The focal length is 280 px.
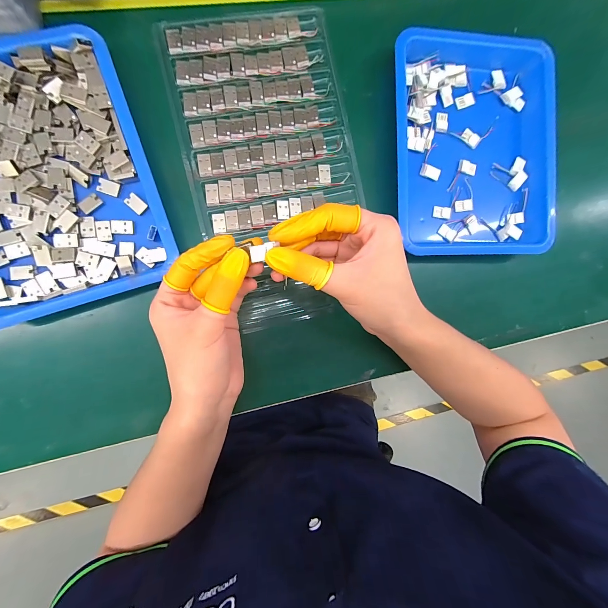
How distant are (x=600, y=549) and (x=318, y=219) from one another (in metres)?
0.272

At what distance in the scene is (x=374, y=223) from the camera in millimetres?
185

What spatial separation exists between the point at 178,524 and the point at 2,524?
1190mm

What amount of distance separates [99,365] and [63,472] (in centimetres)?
118.5

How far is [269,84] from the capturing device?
26.6 cm

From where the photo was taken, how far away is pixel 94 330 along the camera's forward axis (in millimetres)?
261

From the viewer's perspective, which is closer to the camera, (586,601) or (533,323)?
(586,601)

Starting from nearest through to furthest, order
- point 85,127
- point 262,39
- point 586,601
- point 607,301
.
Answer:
point 586,601 < point 85,127 < point 262,39 < point 607,301

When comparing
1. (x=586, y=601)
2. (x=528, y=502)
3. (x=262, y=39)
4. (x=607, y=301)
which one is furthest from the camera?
(x=607, y=301)

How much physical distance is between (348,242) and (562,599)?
9.78 inches

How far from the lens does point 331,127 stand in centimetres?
27.7

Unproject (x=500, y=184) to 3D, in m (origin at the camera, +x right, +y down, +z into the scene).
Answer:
(0.216, -0.132, 0.306)

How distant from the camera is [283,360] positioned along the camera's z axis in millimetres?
288

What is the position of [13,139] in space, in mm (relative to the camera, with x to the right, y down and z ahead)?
(-243, -137, 232)

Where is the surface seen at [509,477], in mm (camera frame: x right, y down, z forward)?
(172, 145, 232)

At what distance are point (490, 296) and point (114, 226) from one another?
398 millimetres

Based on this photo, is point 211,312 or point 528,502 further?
point 528,502

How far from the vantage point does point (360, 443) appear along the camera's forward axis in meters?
0.352

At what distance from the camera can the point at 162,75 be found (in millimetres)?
253

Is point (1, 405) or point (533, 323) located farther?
point (533, 323)

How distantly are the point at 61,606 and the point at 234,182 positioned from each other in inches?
14.45

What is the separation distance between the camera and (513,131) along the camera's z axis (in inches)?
12.07

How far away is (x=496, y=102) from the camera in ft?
0.985
